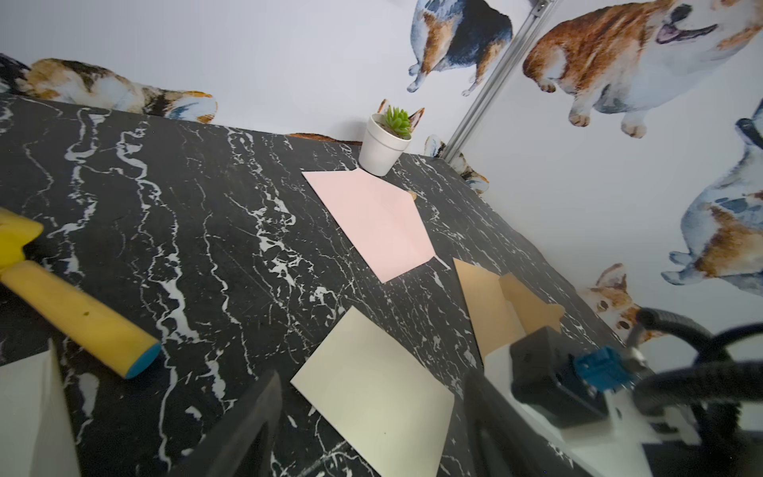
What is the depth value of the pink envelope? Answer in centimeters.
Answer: 42.9
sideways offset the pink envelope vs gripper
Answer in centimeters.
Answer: right 0.2
